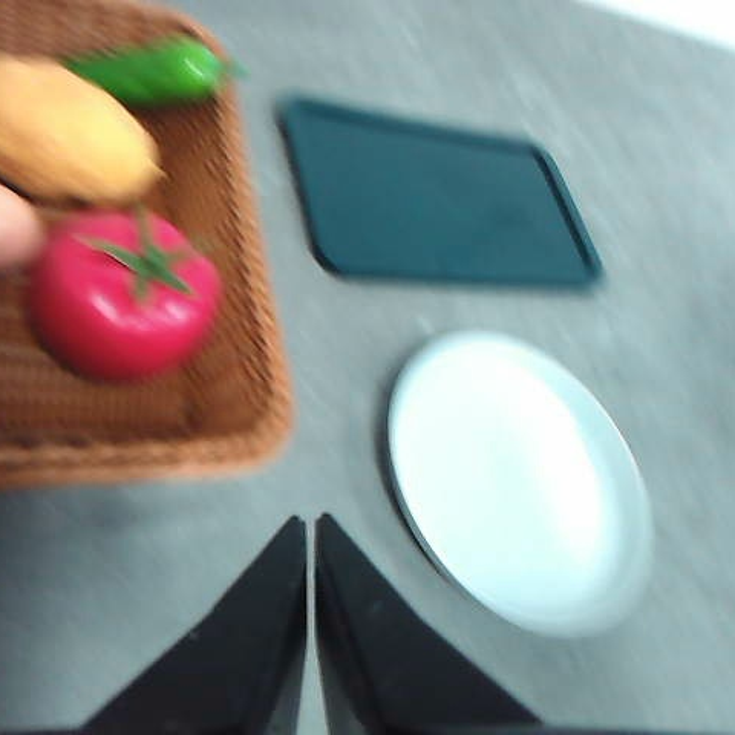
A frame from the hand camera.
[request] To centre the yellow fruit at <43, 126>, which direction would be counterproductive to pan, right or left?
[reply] Right.
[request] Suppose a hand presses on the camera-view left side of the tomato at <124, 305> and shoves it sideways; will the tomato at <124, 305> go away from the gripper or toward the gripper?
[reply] Toward the gripper.
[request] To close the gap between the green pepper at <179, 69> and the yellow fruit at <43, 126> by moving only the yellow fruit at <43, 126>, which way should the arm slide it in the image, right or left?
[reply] Right.
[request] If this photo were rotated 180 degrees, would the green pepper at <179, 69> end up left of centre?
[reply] No.
